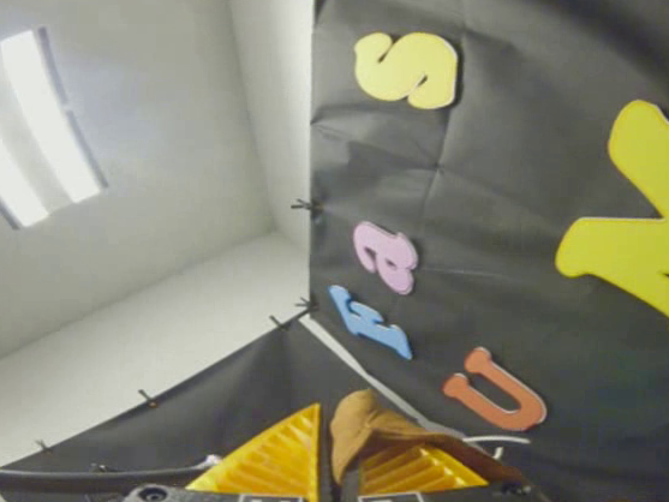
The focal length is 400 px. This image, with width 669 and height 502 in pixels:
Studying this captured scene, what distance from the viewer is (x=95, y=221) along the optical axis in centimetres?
142.3

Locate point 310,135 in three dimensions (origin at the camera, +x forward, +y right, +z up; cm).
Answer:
(83.5, -5.4, 30.1)

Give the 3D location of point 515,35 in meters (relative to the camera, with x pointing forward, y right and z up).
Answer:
(0.380, 0.233, 0.321)

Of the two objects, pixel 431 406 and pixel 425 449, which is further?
pixel 431 406

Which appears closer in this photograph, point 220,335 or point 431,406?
point 431,406

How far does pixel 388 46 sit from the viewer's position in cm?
54.0

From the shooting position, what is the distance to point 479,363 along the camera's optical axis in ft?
2.78

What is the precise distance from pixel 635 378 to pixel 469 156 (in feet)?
1.74

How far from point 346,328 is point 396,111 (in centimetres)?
94.8

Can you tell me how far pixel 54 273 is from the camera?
140.6 cm

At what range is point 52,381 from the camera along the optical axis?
137.5cm

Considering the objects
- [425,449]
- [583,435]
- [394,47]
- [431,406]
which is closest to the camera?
[425,449]

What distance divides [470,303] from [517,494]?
0.74m

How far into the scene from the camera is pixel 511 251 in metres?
0.60

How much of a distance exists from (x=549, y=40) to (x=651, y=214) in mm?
278

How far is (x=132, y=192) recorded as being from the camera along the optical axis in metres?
1.46

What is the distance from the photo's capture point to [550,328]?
606 millimetres
